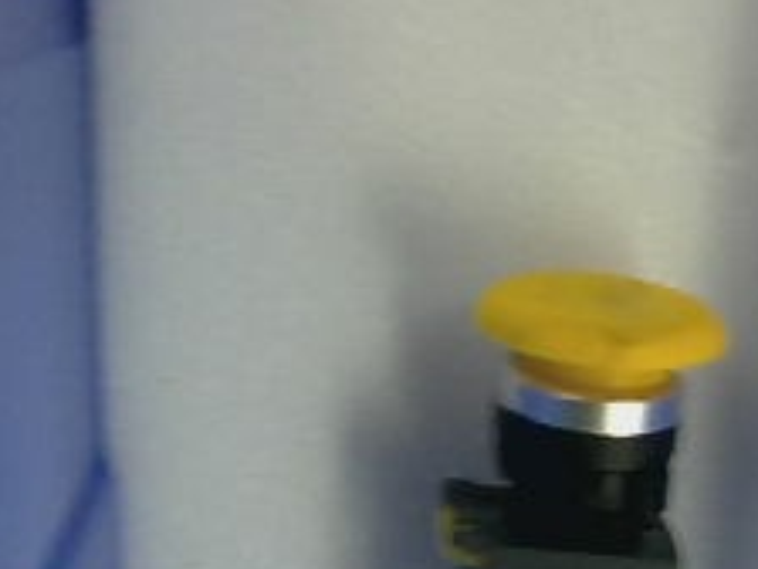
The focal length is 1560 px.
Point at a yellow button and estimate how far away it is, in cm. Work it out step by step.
Pixel: (590, 333)
Edge pixels: (492, 335), (729, 335)
Apparent span = 729 - 492 = 237 px
Actual span ≈ 4.1 cm
Distance = focal length · actual span / apparent span = 1560 · 4.1 / 237 = 27.0 cm
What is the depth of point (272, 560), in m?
0.300
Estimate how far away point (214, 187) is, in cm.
28.1
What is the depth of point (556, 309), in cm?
27.3
